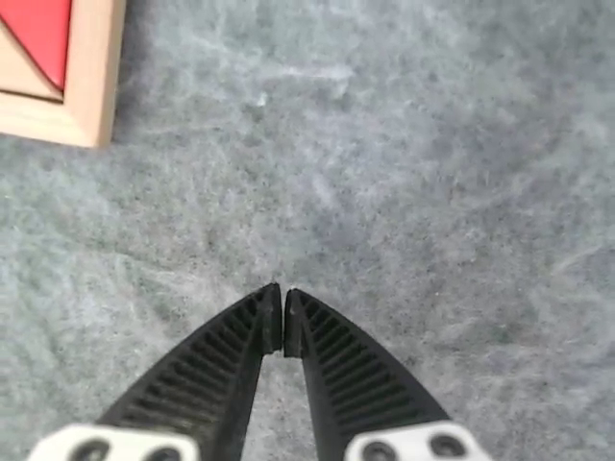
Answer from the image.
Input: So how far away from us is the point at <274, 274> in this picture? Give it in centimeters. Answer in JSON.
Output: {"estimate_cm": 13.8}
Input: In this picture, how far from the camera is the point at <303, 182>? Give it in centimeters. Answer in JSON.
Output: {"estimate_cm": 13.3}
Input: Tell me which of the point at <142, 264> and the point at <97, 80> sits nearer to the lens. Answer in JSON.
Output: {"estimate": "point at <97, 80>"}
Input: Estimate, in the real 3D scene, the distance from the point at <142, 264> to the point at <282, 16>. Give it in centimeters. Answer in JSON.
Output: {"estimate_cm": 8.4}
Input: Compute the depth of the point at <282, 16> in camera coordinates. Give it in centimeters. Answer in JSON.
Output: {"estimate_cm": 12.2}
